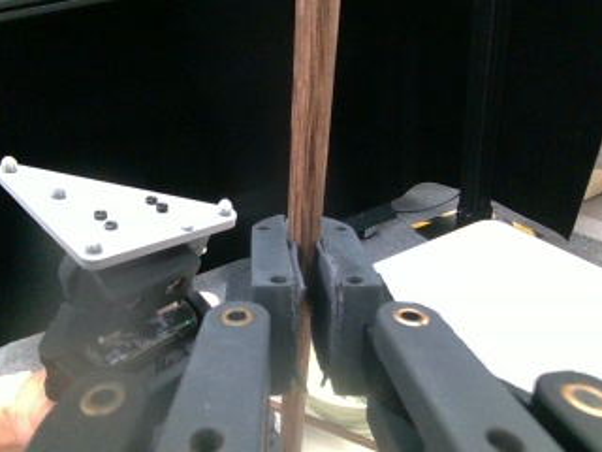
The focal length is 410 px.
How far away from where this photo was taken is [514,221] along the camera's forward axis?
1631mm

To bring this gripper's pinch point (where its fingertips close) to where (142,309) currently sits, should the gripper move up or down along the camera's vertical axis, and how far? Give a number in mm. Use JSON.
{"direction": "down", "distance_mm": 29}

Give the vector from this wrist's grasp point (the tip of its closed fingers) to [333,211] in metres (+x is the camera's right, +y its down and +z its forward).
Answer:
(0.128, -0.062, 1.531)

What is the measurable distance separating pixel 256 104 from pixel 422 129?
0.78 metres

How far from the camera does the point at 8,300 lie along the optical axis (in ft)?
3.64

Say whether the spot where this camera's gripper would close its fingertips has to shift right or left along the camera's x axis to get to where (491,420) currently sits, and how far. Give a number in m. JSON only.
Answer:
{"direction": "right", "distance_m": 0.024}

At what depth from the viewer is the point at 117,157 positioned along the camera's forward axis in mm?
1082

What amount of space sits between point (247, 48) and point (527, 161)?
975mm

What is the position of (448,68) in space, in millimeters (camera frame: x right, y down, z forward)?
(517, -555, 1491)

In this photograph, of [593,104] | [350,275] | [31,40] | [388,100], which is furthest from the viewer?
[388,100]

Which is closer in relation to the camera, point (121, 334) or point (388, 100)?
point (121, 334)

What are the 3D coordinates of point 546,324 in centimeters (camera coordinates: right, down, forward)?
(23.8, 9.7, 42.2)

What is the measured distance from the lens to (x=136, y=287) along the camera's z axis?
0.483 feet

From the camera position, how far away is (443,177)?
67.92 inches

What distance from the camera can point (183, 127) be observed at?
3.734 ft

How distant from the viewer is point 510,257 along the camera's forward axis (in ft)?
1.71

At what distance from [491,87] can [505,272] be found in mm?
1102

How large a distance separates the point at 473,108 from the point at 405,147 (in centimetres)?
28.8

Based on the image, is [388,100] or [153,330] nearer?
[153,330]

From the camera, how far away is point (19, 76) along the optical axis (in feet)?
2.92

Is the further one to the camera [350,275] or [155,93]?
[155,93]

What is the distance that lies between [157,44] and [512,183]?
4.072ft

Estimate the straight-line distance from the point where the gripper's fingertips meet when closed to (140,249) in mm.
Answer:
59

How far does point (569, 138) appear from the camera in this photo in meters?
1.26

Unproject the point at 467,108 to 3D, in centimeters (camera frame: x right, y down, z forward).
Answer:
(58.0, -41.4, 149.2)

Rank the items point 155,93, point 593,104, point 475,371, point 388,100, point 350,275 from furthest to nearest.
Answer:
point 388,100 > point 593,104 > point 155,93 > point 350,275 > point 475,371

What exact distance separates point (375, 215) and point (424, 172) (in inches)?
10.75
